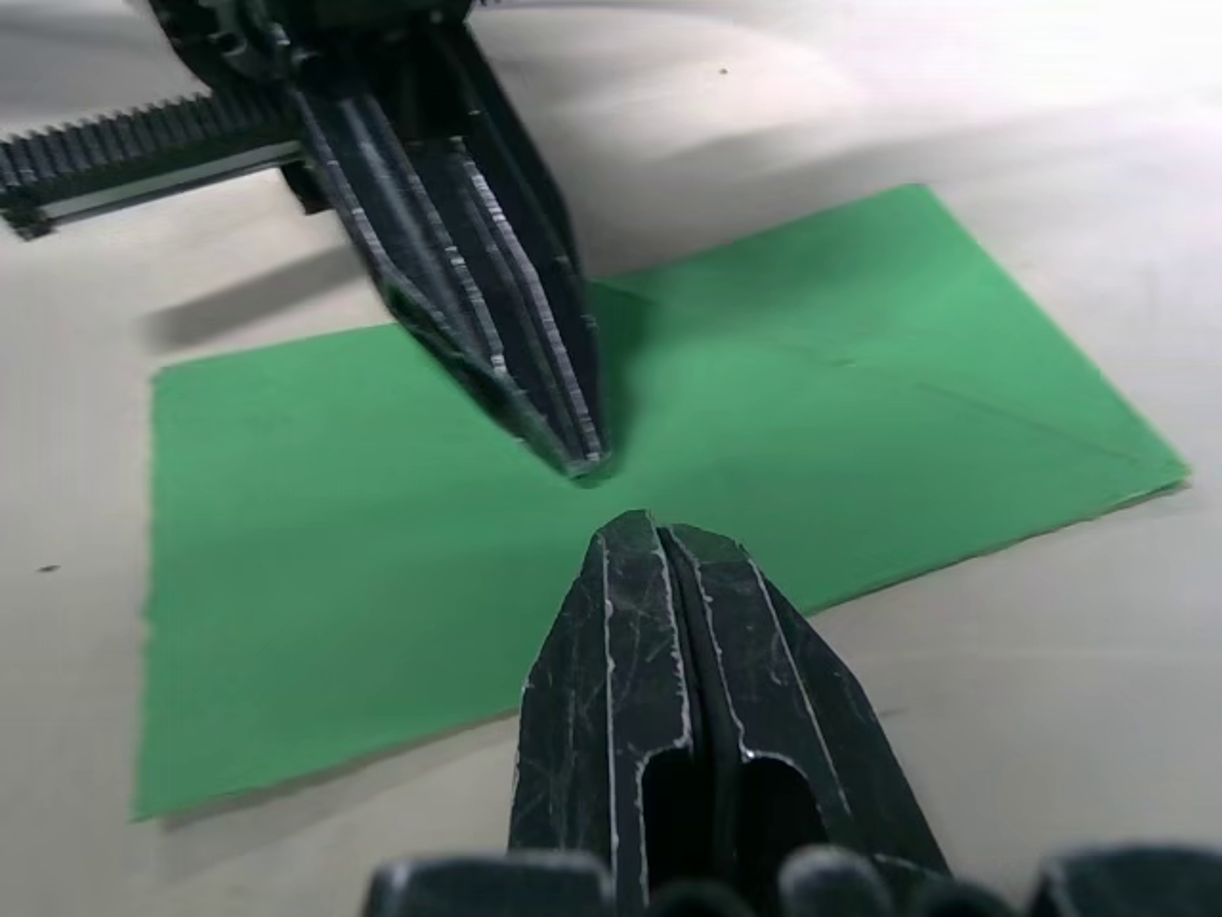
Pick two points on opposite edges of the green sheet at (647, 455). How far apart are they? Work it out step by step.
Actual size ≈ 15.1 cm
Edges: (151, 595), (1065, 339)
Apparent size = sqrt((1065 - 151)^2 + (595 - 339)^2) = 949 px
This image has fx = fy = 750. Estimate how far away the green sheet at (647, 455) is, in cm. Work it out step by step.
Distance from the camera = focal length * actual size / apparent size = 750 * 15.1 / 949 = 11.9 cm
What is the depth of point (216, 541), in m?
0.112
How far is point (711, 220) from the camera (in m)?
0.150
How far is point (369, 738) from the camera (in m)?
0.094
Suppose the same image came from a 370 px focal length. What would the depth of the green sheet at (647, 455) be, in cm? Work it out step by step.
Distance from the camera = focal length * actual size / apparent size = 370 * 15.1 / 949 = 5.9 cm
